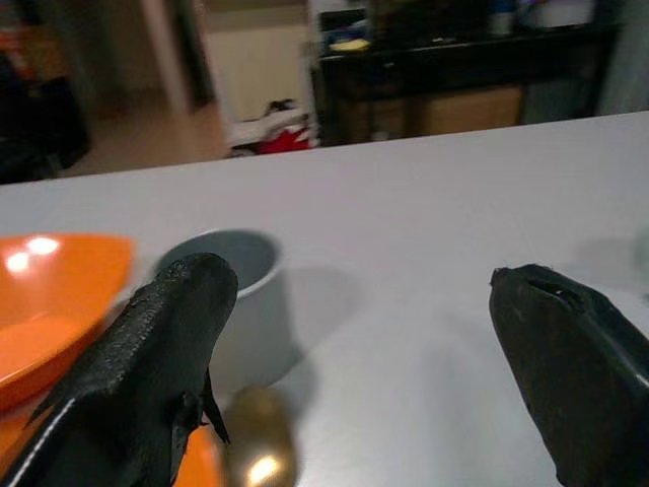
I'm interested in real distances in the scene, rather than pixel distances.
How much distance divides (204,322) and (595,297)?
7.4 centimetres

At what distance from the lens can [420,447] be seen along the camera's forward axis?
230 millimetres

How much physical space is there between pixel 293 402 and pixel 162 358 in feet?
0.71

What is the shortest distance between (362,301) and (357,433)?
0.382 feet

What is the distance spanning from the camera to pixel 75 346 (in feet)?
0.83

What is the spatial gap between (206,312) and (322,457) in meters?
0.18

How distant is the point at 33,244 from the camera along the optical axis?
34.8 cm

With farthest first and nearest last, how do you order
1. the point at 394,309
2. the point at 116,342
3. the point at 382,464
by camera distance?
the point at 394,309, the point at 382,464, the point at 116,342

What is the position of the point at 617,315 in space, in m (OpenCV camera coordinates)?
(0.050, 0.012, 0.070)

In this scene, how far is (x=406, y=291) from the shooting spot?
34.6 cm

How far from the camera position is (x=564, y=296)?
0.07 m

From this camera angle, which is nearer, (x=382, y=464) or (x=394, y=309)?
(x=382, y=464)

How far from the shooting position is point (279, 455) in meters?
0.22

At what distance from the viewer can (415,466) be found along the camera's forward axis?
22.2cm

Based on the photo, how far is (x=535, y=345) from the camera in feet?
0.27

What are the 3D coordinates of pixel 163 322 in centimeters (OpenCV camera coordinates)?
(-2.6, 1.3, 6.7)

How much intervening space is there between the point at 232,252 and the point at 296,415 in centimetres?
11.5

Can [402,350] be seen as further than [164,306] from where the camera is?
Yes

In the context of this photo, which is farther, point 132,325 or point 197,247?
point 197,247

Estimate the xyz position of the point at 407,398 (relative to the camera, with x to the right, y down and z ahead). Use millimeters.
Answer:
(51, 98, 258)

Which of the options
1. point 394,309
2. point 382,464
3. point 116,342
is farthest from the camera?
point 394,309

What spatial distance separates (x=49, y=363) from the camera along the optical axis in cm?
24.2

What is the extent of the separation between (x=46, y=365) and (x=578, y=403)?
0.27m
